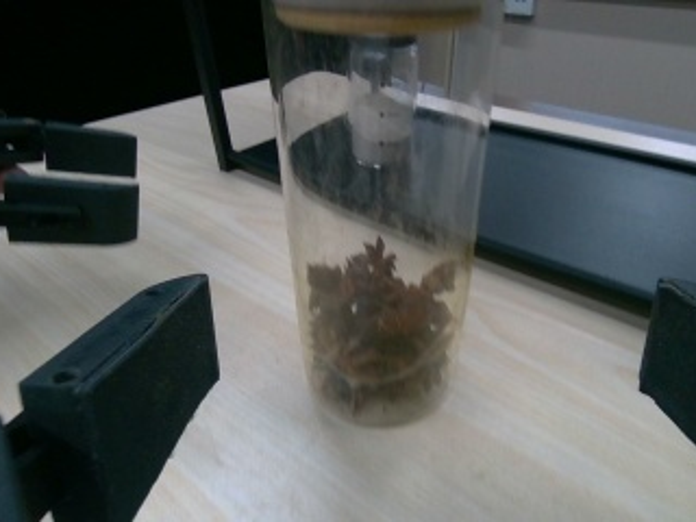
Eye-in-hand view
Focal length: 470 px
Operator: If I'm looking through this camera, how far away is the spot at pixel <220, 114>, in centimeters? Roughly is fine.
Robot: 37cm.
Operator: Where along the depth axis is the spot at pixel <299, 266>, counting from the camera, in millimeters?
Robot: 162mm.
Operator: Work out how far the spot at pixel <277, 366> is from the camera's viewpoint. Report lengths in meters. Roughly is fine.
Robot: 0.21m.
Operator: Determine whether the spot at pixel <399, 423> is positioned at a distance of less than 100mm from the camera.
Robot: No.
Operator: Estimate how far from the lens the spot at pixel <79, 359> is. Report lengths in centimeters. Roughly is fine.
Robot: 7cm.
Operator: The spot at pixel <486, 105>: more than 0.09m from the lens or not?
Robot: Yes.
